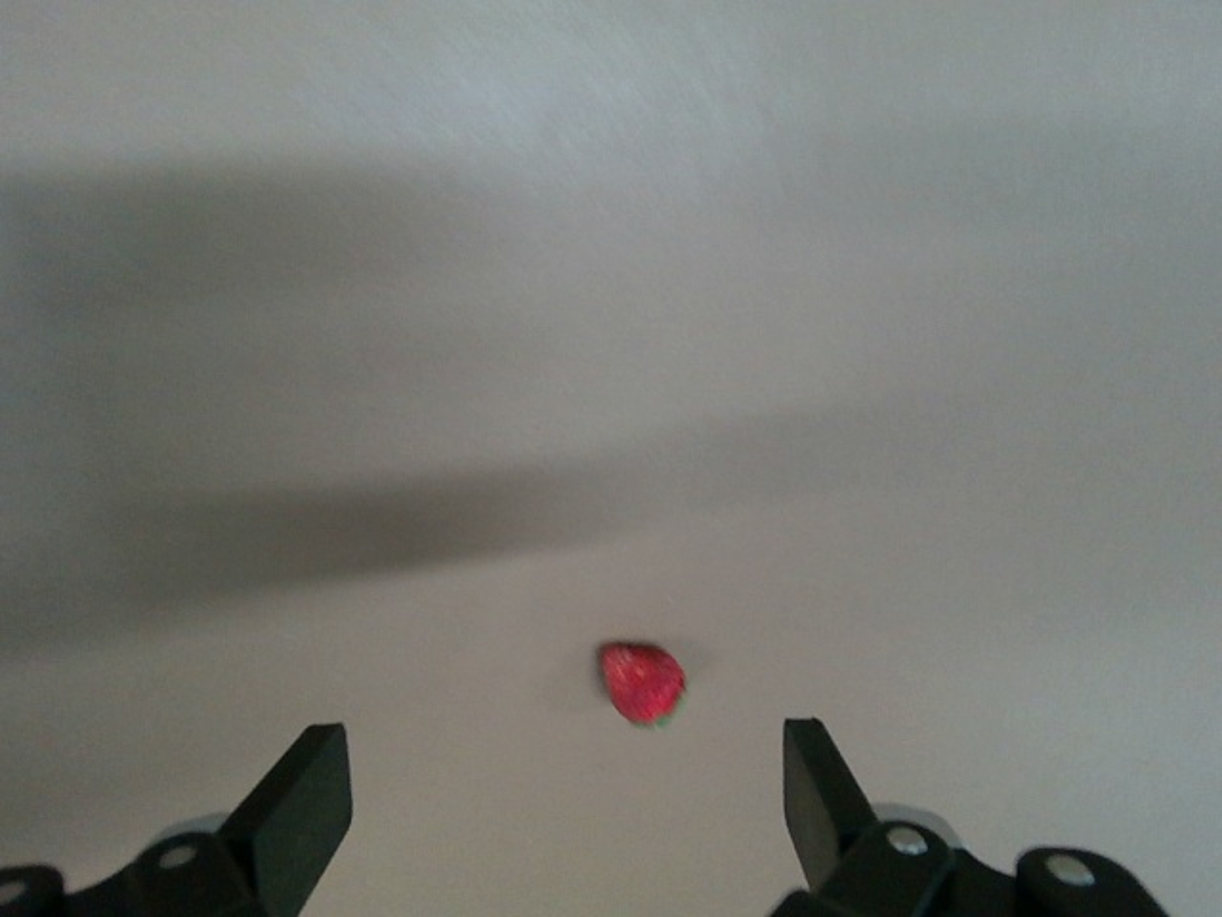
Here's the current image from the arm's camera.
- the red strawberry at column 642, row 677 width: 1.3 inches.
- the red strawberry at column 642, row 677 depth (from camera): 11.8 inches.
